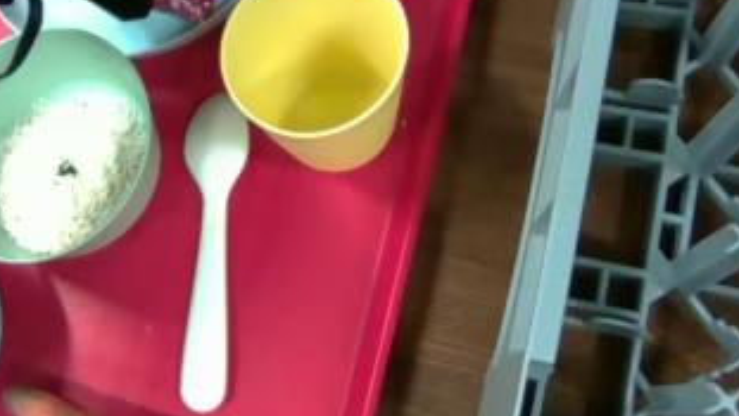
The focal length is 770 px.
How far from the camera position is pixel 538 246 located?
0.940ft

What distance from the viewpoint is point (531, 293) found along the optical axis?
282 millimetres

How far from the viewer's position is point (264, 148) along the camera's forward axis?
388 mm

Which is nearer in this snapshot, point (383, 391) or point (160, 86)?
point (383, 391)

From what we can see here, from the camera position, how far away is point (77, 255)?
0.36 metres

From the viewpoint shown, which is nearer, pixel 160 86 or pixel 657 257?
pixel 657 257

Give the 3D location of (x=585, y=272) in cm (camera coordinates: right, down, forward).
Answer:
(9.2, 2.8, 35.0)

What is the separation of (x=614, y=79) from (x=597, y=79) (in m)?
0.11

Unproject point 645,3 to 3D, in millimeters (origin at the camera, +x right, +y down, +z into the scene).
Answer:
(125, -94, 372)

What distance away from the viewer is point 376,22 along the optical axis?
0.33 metres

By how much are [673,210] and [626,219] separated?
0.02 metres

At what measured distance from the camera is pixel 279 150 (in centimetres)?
38.7

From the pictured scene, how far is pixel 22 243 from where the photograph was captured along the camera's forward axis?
37.0 cm

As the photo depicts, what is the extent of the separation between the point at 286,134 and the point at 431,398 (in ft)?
0.45

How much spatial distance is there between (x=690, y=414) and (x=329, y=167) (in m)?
0.18

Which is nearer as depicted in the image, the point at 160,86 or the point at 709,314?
the point at 709,314

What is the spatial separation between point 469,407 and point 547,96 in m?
0.14

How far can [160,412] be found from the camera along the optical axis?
359 millimetres

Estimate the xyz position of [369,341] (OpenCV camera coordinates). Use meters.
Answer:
(-0.001, 0.060, 0.354)

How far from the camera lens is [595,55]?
0.916 feet

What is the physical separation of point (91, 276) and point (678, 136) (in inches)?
11.33
